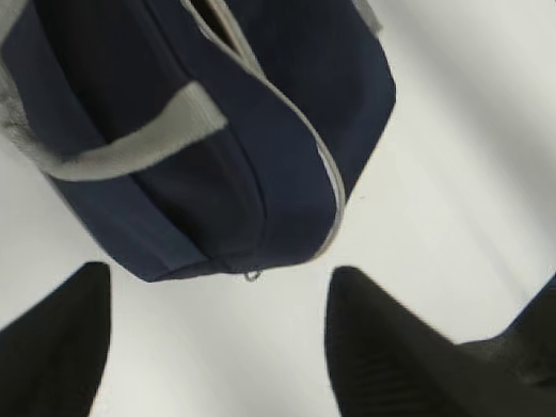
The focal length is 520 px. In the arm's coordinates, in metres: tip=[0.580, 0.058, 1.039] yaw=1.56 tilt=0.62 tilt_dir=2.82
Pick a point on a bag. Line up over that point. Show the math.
Bag: at (177, 52)
Spot straight below the gripper: (137, 308)
Offset right in the picture ≈ -0.005 m (measured in the arm's xy plane; from this camera angle, the point appears right of the landing spot)
Offset up in the picture ≈ 0.100 m
Picture right, in the arm's axes = (cos(yaw), sin(yaw)) = (cos(1.56), sin(1.56)) = (0.011, 1.000)
Picture up, in the arm's axes = (-sin(yaw), cos(yaw)) = (-1.000, 0.011)
Move = offset right × picture right + offset up × picture up = -0.005 × (0.011, 1.000) + 0.100 × (-1.000, 0.011) = (-0.100, -0.004) m
Target = tip + move = (0.580, 0.058) + (-0.100, -0.004) = (0.480, 0.054) m
Length of the move = √((-0.100)² + (-0.004)²) = 0.100 m
Lined up before moving (within 0.02 m)? 0.100 ≥ 0.02, so no
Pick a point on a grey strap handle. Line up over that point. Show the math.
Grey strap handle: at (191, 116)
Spot straight below the gripper: (137, 308)
Offset right in the picture ≈ 0.002 m
Offset up in the picture ≈ 0.077 m
Picture right, in the arm's axes = (cos(yaw), sin(yaw)) = (cos(1.56), sin(1.56)) = (0.011, 1.000)
Picture up, in the arm's axes = (-sin(yaw), cos(yaw)) = (-1.000, 0.011)
Move = offset right × picture right + offset up × picture up = 0.002 × (0.011, 1.000) + 0.077 × (-1.000, 0.011) = (-0.077, 0.003) m
Target = tip + move = (0.580, 0.058) + (-0.077, 0.003) = (0.503, 0.061) m
Length of the move = √((-0.077)² + 0.003²) = 0.077 m
Lined up before moving (within 0.02 m)? 0.077 ≥ 0.02, so no
